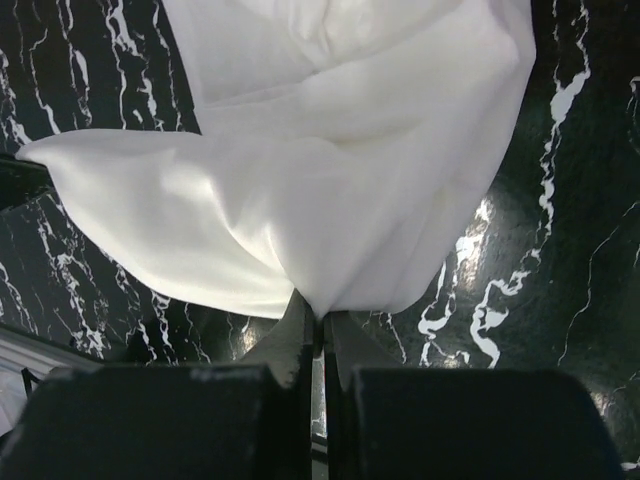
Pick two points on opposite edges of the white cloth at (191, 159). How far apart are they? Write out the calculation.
Physical size ≈ 23.7 cm
Edge pixels: (21, 159), (501, 159)
Size in pixels = 501 − 21 = 480 px
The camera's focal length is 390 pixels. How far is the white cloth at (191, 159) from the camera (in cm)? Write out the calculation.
Distance = focal length × physical size ÷ size in pixels = 390 × 23.7 ÷ 480 = 19.3 cm
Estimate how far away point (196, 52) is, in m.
0.28
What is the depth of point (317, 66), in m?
0.25
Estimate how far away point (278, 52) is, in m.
0.26
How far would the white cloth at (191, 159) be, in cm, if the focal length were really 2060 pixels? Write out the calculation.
Distance = focal length × physical size ÷ size in pixels = 2060 × 23.7 ÷ 480 = 101.7 cm
